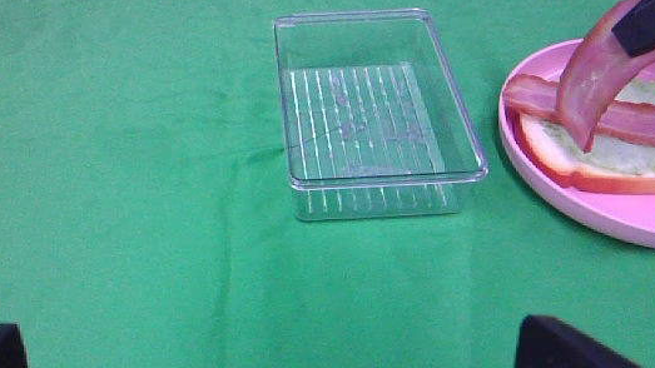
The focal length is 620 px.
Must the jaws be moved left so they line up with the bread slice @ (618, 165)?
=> no
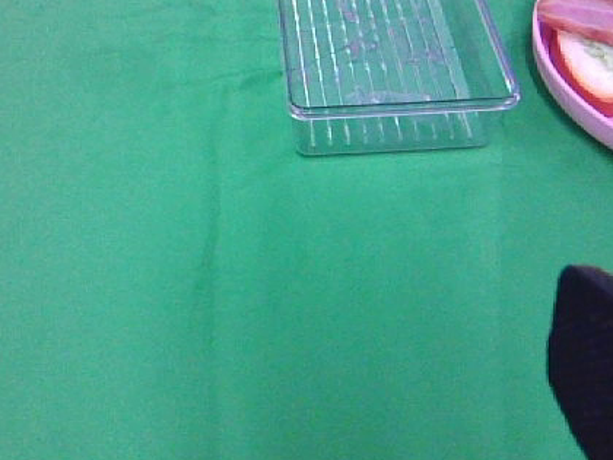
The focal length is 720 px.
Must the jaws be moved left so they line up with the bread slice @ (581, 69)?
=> no
